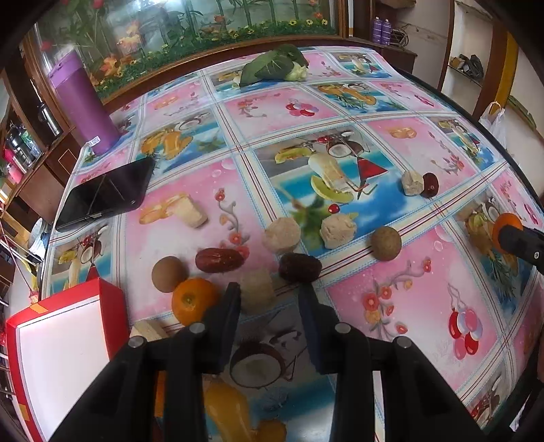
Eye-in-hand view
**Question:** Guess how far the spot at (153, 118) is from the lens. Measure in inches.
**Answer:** The camera is 11.7 in from the spot at (153, 118).

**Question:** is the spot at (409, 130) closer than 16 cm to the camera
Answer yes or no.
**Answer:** no

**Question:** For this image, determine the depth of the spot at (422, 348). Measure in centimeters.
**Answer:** Close to 9.5 cm.

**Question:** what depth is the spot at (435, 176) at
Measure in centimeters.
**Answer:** The camera is 14.5 cm from the spot at (435, 176).

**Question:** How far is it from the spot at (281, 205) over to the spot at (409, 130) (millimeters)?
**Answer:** Straight line: 217 mm.

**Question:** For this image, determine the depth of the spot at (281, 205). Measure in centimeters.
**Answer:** Estimated at 16.3 cm.

